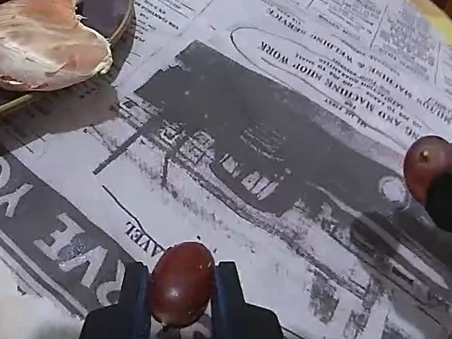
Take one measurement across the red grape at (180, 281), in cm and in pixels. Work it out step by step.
Physical size ≈ 2.6 cm
Edge pixels: (179, 328), (182, 242)
Apparent size = √((182 - 179)² + (328 - 242)²) = 86 px
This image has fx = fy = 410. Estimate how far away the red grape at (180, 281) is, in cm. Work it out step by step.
Depth = focal length × physical size / apparent size = 410 × 2.6 / 86 = 12.4 cm
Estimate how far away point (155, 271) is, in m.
0.120
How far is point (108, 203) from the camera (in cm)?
14.3
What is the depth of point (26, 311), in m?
0.116
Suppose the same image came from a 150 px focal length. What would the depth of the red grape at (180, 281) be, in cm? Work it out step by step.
Depth = focal length × physical size / apparent size = 150 × 2.6 / 86 = 4.5 cm
